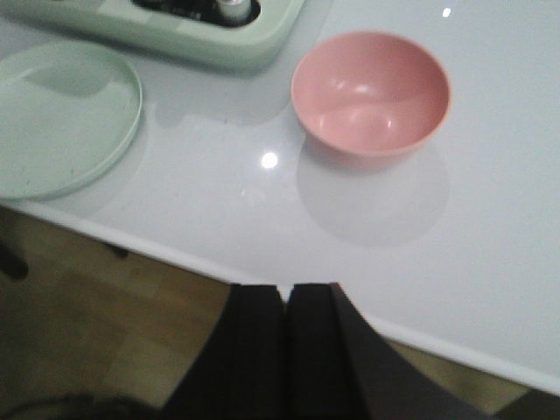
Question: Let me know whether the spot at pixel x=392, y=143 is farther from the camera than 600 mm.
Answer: No.

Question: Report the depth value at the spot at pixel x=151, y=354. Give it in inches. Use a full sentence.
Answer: The spot at pixel x=151, y=354 appears at a camera distance of 42.2 in.

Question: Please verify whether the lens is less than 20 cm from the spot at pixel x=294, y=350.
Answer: Yes.

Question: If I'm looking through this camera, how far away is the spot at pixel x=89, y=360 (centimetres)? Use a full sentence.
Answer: The range from the camera to the spot at pixel x=89, y=360 is 107.6 cm.

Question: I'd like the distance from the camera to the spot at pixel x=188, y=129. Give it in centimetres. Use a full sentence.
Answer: Seen from the camera, the spot at pixel x=188, y=129 lies at a depth of 42.8 cm.

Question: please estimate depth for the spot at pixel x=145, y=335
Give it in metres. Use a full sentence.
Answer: In this image, the depth of the spot at pixel x=145, y=335 is roughly 1.097 m.

